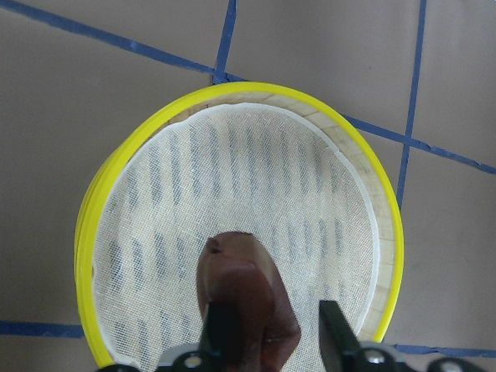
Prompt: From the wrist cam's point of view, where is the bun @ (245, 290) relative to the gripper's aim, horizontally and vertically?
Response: 1.1 cm left, 1.9 cm up

